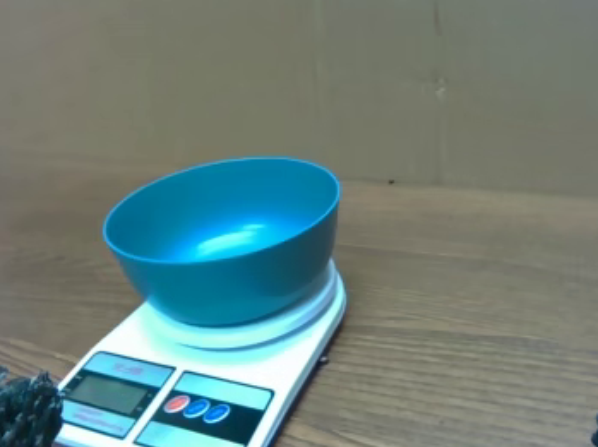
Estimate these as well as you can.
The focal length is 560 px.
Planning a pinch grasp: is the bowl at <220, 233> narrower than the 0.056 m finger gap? Nope.
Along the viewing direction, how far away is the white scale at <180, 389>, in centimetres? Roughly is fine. The depth is 35 cm.
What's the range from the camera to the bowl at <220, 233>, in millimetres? Roughly 472 mm from the viewpoint.
